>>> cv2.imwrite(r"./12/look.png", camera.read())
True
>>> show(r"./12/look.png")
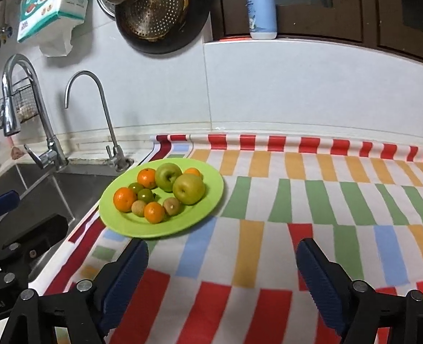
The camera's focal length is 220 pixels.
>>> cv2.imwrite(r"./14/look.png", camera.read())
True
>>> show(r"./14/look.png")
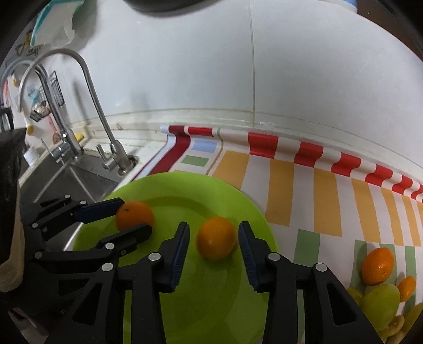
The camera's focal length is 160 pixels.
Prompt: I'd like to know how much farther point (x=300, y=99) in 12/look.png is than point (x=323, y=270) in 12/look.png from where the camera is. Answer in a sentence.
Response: The gap is 36.3 cm.

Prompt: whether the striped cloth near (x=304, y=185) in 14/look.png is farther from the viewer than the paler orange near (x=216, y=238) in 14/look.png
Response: Yes.

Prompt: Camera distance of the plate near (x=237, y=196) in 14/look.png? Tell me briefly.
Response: 16.8 cm or so.

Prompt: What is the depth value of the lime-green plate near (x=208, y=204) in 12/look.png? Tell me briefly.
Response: 33.5 cm or so.

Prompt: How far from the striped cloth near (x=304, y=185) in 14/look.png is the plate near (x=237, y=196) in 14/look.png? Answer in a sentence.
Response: I get 9.9 cm.

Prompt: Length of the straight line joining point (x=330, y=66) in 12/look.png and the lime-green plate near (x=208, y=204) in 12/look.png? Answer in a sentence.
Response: I get 37.3 cm.

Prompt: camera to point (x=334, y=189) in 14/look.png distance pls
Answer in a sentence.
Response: Point (x=334, y=189) in 14/look.png sits about 18.0 cm away.

